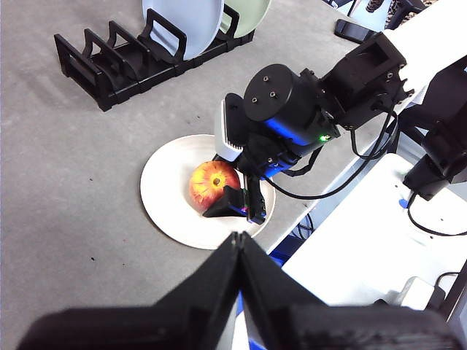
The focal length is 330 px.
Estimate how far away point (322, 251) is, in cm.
48.8
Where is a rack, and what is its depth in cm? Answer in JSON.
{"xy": [124, 71], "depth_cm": 56.4}
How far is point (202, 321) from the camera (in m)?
0.066
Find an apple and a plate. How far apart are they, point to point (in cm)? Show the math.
Apple: pixel (213, 175), depth ≈ 45.6 cm
Plate: pixel (169, 168), depth ≈ 50.7 cm
Difference across the image ≈ 7.2 cm
Depth difference = 50.7 - 45.6 = 5.1 cm
Straight-line distance = sqrt(difference across the image^2 + depth difference^2) = sqrt(7.2^2 + 5.1^2) = 8.8 cm
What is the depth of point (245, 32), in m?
0.696
